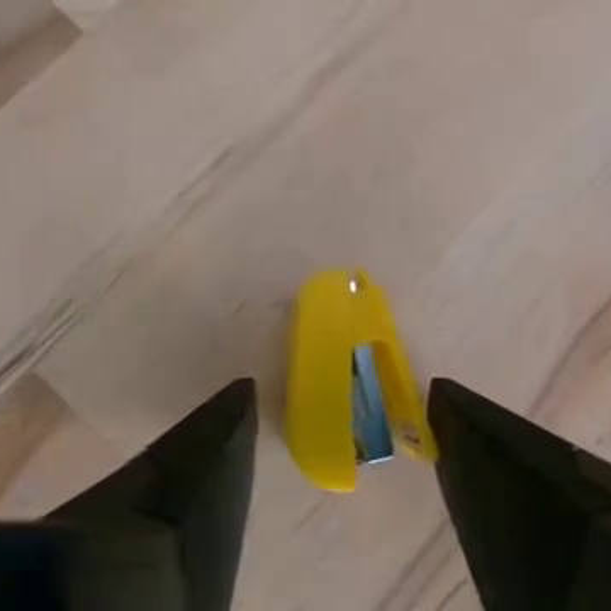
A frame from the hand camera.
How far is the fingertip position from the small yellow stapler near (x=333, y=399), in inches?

0.6 inches

